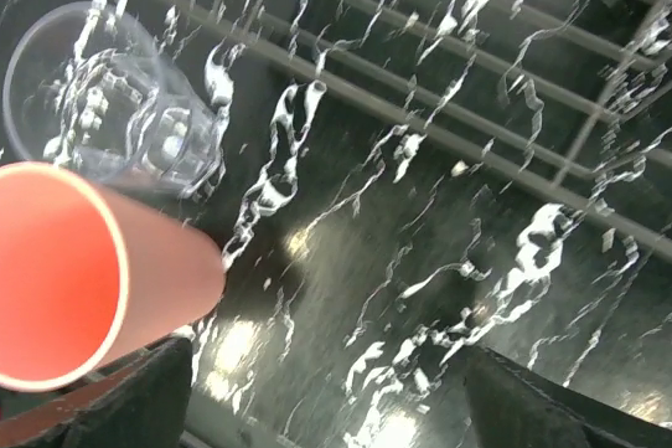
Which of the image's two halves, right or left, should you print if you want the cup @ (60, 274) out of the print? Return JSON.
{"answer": "right"}
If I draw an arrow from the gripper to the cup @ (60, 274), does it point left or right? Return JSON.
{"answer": "left"}
